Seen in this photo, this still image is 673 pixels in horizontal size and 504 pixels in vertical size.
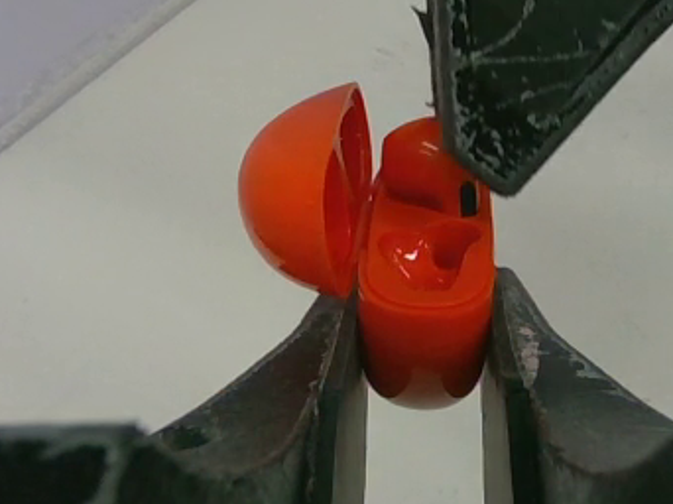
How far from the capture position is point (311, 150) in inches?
4.32

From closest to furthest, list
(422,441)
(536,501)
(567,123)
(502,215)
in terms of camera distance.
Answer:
(536,501) < (567,123) < (422,441) < (502,215)

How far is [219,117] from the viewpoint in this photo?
599 mm

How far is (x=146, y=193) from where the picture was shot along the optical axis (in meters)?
0.561

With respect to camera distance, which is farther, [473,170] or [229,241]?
[229,241]

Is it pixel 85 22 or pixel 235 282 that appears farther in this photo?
pixel 85 22

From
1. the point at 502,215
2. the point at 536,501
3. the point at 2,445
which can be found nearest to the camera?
the point at 2,445

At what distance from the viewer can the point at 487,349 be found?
11.4 centimetres

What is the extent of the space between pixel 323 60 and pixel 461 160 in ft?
1.740

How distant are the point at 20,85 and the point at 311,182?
0.609m

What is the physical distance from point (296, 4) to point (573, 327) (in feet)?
1.385

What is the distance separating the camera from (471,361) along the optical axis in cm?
11.1

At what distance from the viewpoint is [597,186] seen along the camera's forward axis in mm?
451

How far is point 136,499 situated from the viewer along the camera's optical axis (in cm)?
4.4

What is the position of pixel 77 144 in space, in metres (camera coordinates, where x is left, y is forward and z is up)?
(0.199, 0.622, 0.085)

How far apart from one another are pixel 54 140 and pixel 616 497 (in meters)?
0.645

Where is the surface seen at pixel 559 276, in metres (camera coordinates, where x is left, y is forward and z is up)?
(-0.124, 0.417, -0.014)

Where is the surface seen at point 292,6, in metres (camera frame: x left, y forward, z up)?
(0.039, 0.683, 0.220)

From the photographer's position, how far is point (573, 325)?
0.395 m

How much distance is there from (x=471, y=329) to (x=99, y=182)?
517 millimetres

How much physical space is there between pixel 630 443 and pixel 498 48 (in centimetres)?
5.4

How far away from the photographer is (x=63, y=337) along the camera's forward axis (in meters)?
0.492

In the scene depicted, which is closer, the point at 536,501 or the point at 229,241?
the point at 536,501
